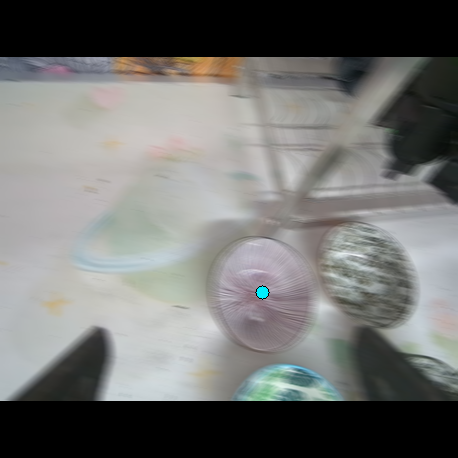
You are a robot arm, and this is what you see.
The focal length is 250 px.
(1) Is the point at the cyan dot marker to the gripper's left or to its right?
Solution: Right
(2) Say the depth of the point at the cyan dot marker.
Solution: 32.1 centimeters
